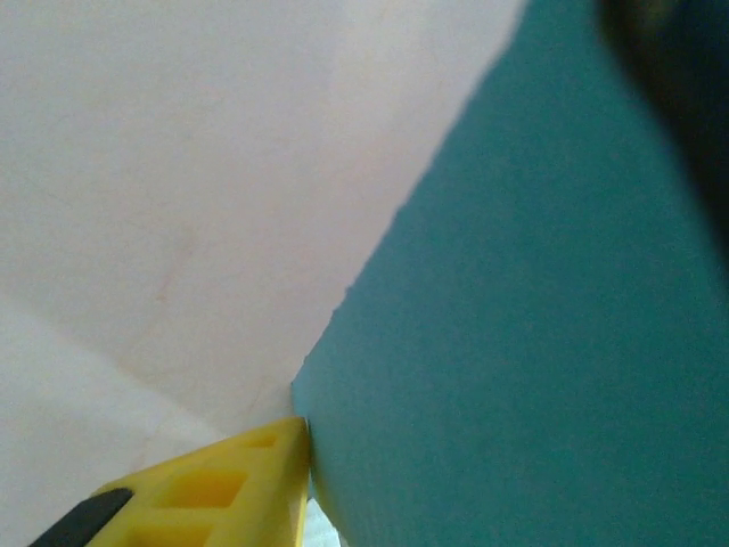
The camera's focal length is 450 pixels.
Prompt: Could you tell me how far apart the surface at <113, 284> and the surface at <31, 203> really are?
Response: 3.9cm.

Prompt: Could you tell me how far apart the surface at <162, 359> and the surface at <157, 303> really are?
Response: 1.7cm.

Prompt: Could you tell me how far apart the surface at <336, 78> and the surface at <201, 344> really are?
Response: 12.2cm.

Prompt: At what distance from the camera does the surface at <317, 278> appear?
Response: 14.6cm.

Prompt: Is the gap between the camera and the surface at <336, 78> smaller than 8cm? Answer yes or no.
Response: No.

